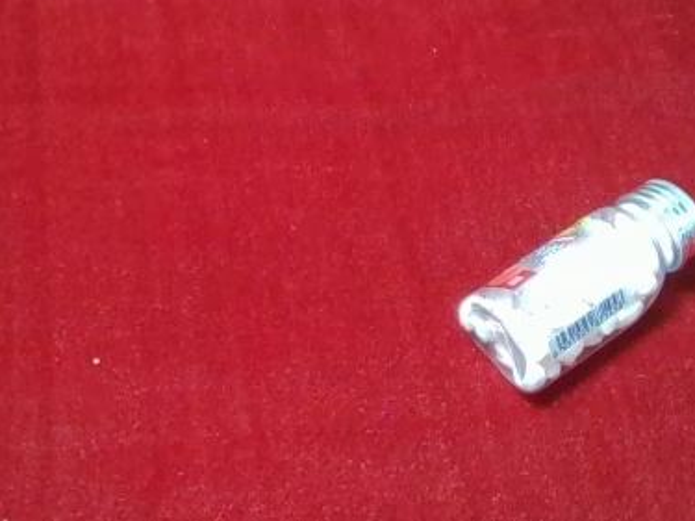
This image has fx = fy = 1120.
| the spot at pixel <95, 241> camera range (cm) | 42.9 |
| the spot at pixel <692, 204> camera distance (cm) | 39.7 |
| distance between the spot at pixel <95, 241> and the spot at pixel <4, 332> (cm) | 4.8 |
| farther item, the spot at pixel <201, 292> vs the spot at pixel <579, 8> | spot at pixel <579, 8> |
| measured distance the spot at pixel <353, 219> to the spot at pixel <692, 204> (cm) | 12.1 |
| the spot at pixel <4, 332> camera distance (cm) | 40.9 |
